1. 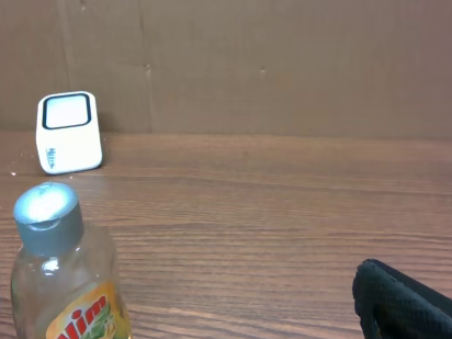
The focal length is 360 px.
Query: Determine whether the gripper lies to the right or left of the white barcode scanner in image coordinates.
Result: Right.
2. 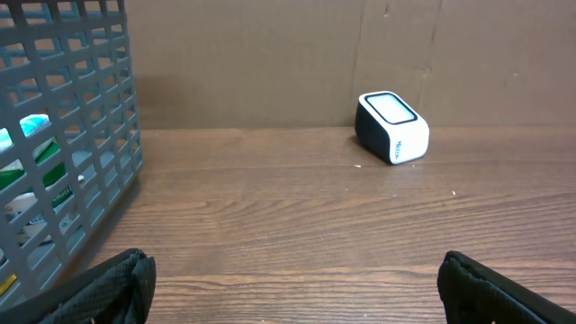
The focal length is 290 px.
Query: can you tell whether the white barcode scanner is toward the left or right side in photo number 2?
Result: Right.
